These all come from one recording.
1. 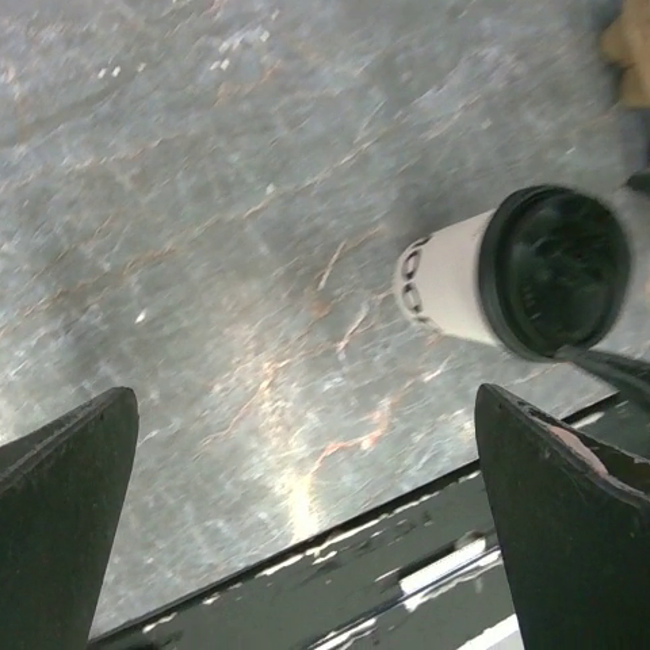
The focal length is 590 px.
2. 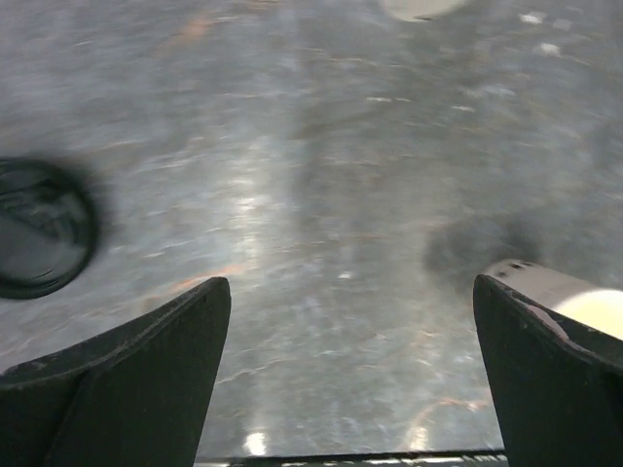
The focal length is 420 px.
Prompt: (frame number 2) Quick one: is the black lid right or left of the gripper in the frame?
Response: left

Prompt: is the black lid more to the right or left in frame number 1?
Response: right

